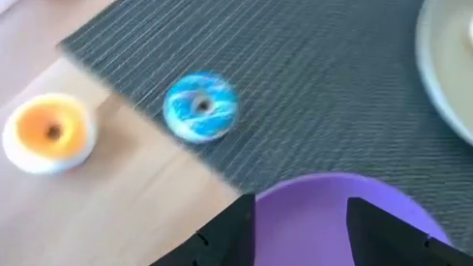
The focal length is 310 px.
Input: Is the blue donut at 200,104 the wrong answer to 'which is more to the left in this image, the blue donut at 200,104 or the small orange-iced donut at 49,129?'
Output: yes
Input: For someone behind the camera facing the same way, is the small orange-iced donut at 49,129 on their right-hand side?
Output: no
